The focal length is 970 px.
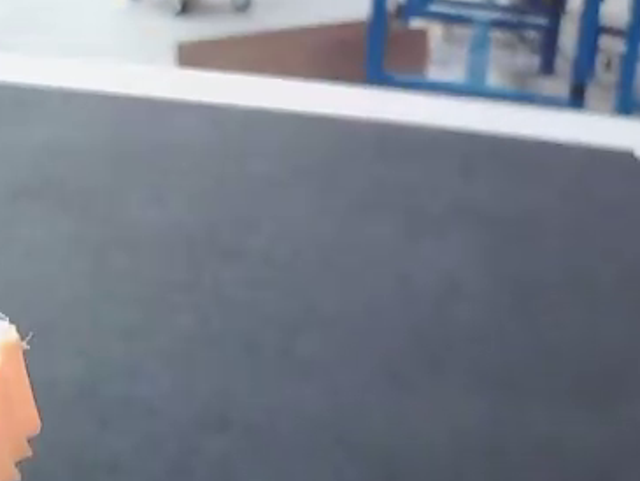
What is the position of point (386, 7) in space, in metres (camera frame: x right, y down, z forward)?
(0.201, -0.713, 2.907)

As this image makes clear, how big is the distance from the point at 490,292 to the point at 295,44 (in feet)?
8.593

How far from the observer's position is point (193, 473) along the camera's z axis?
446 mm

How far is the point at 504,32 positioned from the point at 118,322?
4.130 meters

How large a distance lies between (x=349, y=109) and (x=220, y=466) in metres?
0.608

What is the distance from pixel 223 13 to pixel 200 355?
4418mm

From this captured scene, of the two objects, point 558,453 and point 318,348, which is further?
point 318,348

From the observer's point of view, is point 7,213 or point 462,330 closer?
point 462,330

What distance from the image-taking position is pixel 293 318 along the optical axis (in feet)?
1.949

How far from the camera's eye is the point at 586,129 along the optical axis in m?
1.001

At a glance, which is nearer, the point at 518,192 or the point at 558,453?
the point at 558,453

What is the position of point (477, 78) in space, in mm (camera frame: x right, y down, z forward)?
(556, -574, 3363)

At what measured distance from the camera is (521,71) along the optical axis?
155.21 inches

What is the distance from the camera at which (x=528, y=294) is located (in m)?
0.643

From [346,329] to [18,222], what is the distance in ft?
0.905

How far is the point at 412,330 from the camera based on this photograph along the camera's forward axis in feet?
1.931

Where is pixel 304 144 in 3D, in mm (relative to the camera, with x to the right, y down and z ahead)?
(-15, -88, 893)

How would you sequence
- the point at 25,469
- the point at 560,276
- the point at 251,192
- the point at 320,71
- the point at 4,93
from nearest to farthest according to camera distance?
the point at 25,469
the point at 560,276
the point at 251,192
the point at 4,93
the point at 320,71

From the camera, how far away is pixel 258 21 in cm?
455.7

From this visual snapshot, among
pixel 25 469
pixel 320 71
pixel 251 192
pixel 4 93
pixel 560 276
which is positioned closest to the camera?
pixel 25 469

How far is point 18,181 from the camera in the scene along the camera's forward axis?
2.519 ft

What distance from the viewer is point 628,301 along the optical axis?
63.9 cm

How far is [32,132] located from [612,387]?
591mm
